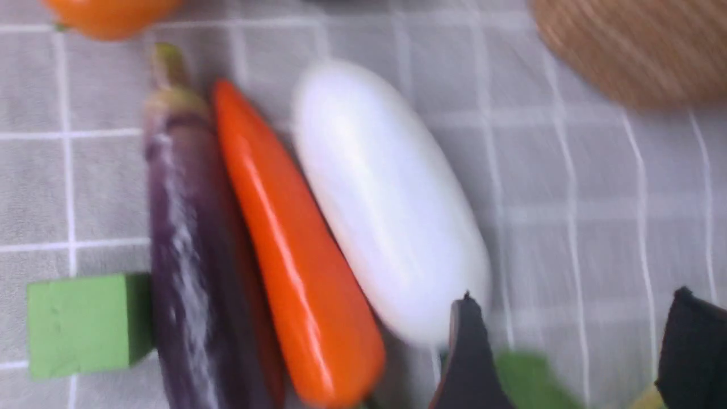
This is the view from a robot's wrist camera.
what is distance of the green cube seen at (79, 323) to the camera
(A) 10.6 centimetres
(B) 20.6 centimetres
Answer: (B) 20.6 centimetres
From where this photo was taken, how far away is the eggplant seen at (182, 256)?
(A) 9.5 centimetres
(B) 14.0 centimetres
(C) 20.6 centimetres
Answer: (C) 20.6 centimetres
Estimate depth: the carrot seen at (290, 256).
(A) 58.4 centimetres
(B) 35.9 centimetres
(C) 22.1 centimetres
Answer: (C) 22.1 centimetres
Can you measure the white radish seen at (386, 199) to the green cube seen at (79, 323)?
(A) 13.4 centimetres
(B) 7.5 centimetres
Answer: (A) 13.4 centimetres
